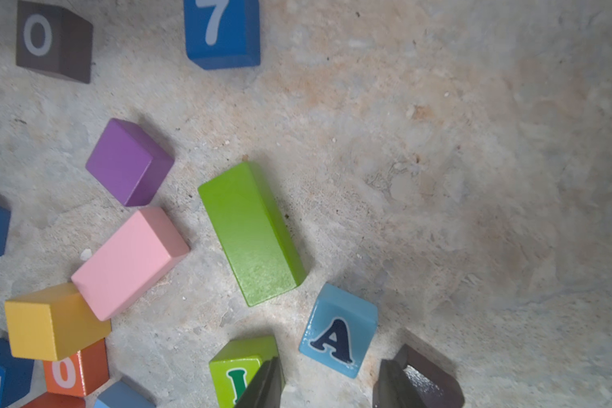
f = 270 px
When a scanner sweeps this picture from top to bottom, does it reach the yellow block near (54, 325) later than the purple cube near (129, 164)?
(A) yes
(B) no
A
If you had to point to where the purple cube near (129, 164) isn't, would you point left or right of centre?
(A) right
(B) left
A
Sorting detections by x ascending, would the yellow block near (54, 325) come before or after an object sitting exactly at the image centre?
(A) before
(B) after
A
